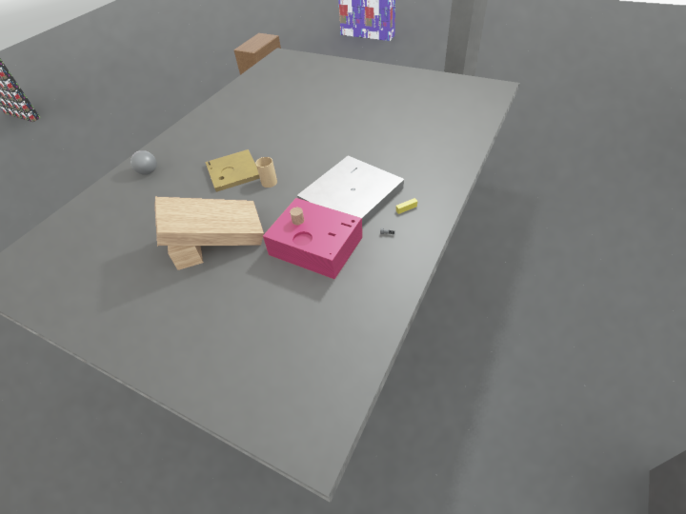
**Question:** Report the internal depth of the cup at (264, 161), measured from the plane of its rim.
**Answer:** 67mm.

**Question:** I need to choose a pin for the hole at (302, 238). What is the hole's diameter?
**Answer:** 44mm.

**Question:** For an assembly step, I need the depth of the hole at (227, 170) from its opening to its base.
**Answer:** 3mm.

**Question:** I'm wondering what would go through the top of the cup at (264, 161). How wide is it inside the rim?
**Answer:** 43mm.

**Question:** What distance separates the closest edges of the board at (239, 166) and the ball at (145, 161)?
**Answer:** 141mm.

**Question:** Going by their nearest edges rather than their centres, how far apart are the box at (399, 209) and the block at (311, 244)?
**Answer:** 119mm.

